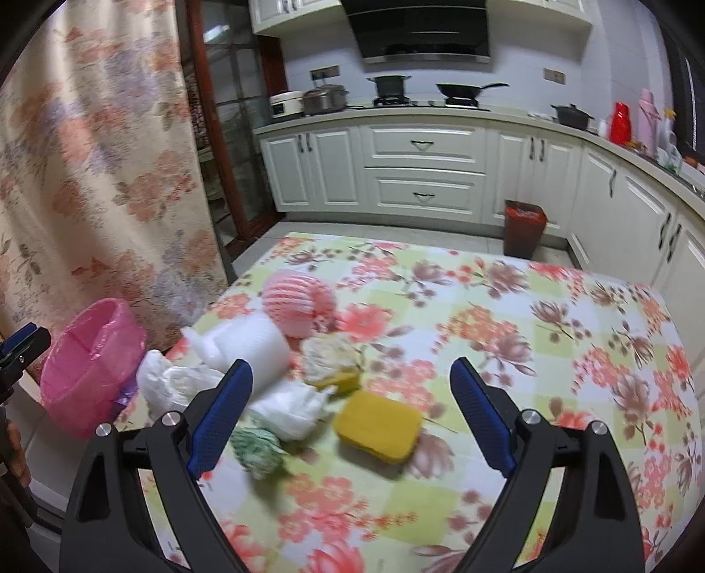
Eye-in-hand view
camera proximity the green-white wad at 257,448 vs the point at 330,124 ... green-white wad at 257,448
camera proximity the yellow sponge at 376,424 vs the floral tablecloth at 506,330 ... yellow sponge
camera proximity the point at 474,357 vs the brown floor bin at 524,228 ... point at 474,357
camera proximity the point at 575,308 vs the point at 261,67 ... point at 575,308
camera proximity the point at 573,226 vs the point at 234,251 ... point at 573,226
